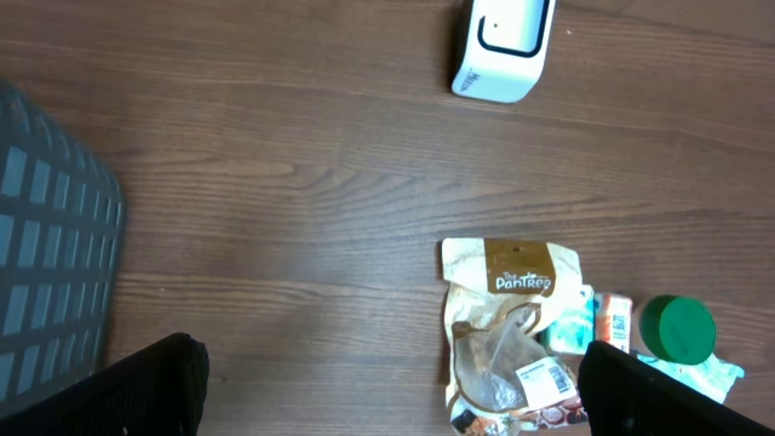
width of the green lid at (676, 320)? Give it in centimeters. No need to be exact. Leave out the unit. 7
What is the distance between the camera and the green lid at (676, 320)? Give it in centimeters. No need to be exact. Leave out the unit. 38
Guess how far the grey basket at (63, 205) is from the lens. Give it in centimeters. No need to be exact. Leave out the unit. 25
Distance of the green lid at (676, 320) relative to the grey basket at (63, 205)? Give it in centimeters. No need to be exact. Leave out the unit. 52
